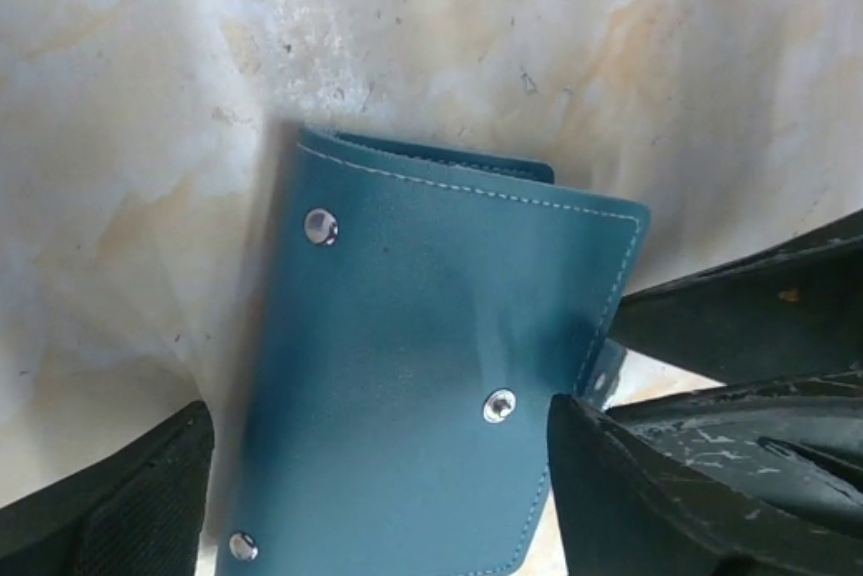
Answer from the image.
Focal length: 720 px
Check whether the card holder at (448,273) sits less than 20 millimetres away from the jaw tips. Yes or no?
no
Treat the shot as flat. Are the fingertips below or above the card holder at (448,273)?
below
